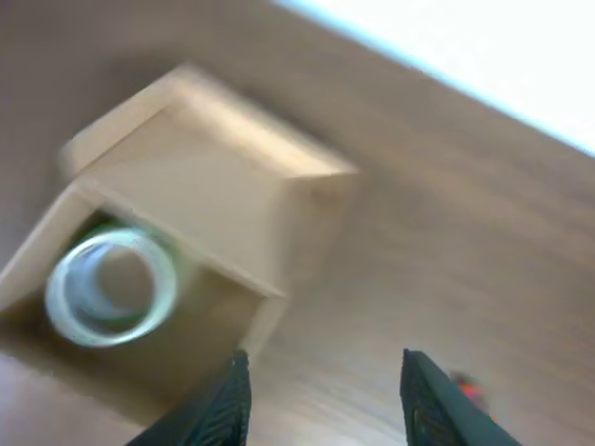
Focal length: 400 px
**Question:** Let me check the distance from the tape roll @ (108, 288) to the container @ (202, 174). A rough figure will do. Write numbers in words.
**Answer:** one hundred fifty-three millimetres

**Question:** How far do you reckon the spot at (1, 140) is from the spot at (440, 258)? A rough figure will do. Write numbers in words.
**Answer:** four hundred sixty-eight millimetres

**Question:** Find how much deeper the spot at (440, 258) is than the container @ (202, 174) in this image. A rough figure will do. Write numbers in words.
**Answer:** eighty-three millimetres

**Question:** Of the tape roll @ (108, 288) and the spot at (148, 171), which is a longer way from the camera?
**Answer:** the tape roll @ (108, 288)

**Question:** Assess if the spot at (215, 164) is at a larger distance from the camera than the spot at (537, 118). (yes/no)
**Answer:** no

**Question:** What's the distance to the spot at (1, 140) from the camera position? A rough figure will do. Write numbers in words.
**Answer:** four hundred seventeen millimetres

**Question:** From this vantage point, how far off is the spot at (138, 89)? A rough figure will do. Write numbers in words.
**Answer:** four hundred forty millimetres

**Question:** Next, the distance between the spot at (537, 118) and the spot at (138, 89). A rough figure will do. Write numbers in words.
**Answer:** four hundred seventy-three millimetres

